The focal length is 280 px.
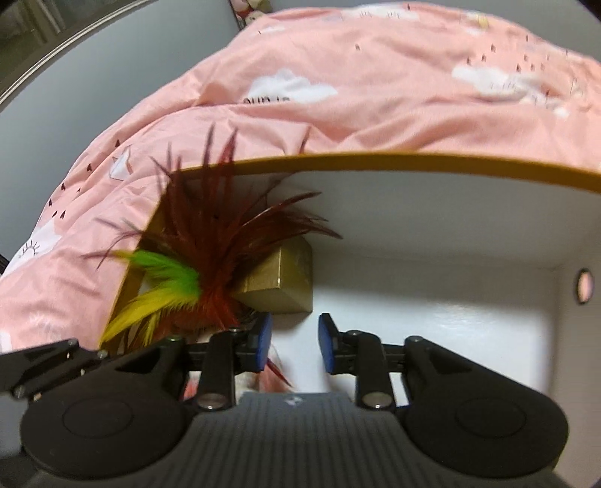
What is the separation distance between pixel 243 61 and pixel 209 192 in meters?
0.331

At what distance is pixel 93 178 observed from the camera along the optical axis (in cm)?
37.7

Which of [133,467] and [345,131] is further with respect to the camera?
[345,131]

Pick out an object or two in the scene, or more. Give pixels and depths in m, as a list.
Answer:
- gold box (280, 282): 0.187 m

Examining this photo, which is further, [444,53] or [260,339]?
[444,53]

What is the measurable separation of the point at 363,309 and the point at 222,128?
303 millimetres

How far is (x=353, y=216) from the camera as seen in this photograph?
0.606 feet

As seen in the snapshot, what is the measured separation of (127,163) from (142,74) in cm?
125.9

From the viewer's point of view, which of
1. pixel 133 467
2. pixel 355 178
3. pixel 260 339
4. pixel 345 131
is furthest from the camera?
pixel 345 131

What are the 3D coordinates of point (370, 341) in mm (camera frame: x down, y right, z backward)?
(31, 26, -92)

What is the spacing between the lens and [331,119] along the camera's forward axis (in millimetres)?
319

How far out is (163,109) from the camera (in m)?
0.405

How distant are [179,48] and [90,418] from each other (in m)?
1.859

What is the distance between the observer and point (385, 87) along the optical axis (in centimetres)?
32.1

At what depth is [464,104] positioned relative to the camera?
26.9 cm

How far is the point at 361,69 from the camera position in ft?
1.119

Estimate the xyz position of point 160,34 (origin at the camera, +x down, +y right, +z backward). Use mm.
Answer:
(-1232, -762, -1092)

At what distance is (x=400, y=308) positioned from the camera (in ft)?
0.667
